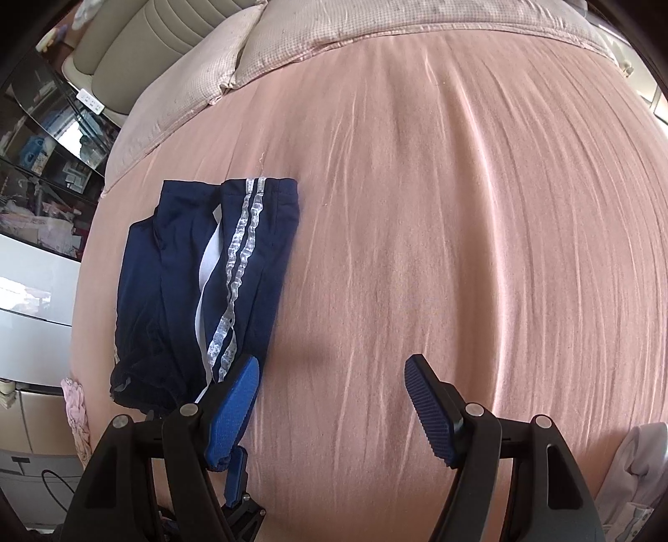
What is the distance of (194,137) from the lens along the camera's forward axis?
33.2cm

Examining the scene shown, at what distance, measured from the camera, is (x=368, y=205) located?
17.5cm

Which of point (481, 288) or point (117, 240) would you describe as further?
point (117, 240)

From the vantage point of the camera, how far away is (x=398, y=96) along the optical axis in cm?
18.7

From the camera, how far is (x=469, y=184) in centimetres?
14.6

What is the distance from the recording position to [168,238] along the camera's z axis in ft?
0.842

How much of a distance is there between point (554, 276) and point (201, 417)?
7.41 inches

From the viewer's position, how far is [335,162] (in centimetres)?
19.6

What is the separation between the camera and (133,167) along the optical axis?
487mm

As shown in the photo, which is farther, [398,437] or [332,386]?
[332,386]

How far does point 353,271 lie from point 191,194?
0.217 meters

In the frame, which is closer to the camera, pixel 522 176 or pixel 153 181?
pixel 522 176

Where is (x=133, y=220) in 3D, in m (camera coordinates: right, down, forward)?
(-0.392, -0.137, 0.379)

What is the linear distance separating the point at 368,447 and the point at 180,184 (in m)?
0.318

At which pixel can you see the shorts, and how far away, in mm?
(208, 284), 213 mm

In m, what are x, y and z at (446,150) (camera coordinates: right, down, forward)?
(0.083, -0.104, 0.157)

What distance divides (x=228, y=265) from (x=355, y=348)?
0.419 ft

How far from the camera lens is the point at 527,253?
12.4cm
